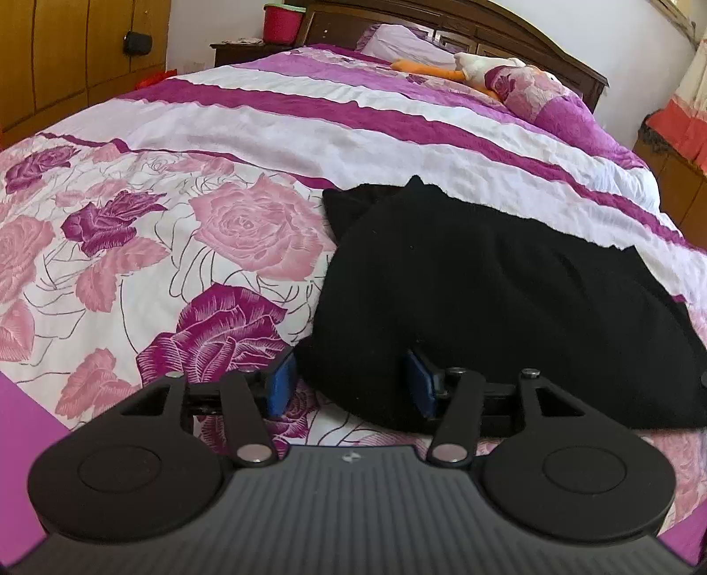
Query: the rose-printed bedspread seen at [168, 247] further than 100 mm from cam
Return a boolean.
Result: true
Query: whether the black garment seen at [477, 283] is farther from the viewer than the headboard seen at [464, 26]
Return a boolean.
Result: false
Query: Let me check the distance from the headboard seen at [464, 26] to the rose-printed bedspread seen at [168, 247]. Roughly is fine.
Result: approx. 2069 mm
